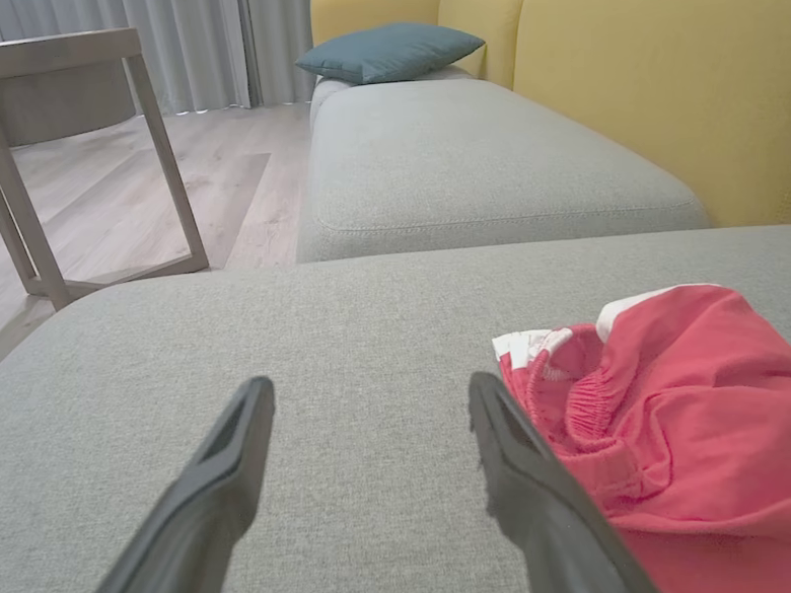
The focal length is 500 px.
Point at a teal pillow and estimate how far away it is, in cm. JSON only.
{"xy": [393, 53], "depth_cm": 154.4}
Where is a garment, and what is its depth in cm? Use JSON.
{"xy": [709, 445], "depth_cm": 19.5}
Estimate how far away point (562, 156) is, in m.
0.736
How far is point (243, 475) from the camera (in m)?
0.081
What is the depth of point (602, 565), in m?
0.062
